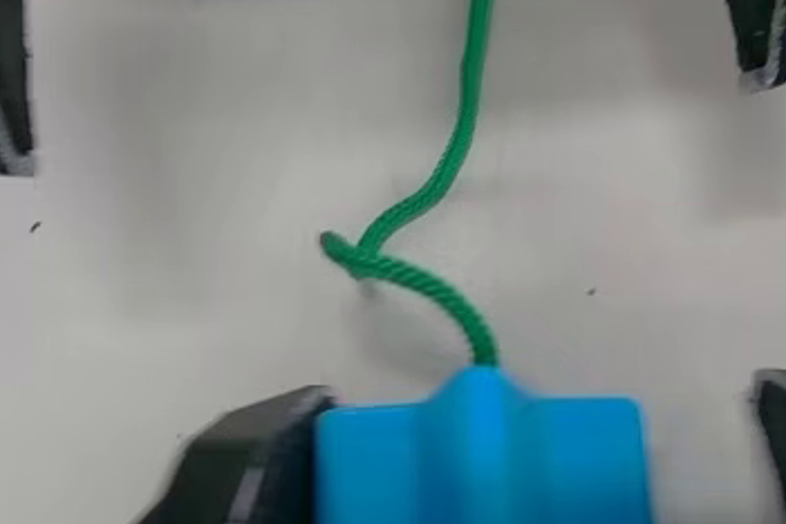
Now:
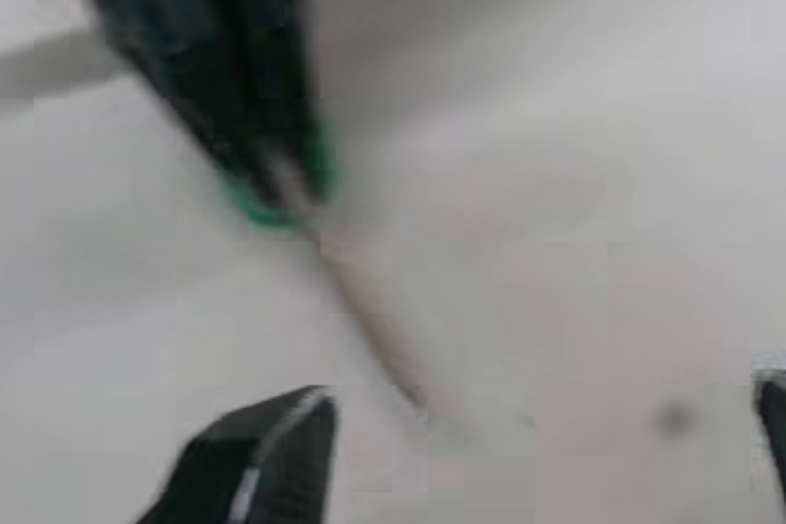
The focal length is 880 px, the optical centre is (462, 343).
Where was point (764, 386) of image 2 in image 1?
on the gripper
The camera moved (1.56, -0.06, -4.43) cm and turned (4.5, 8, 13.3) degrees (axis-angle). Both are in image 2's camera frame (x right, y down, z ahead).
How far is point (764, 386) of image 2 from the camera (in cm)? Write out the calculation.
In image 1: it moves with the camera, so can't triangulate
Depth ≈ 10.2 cm
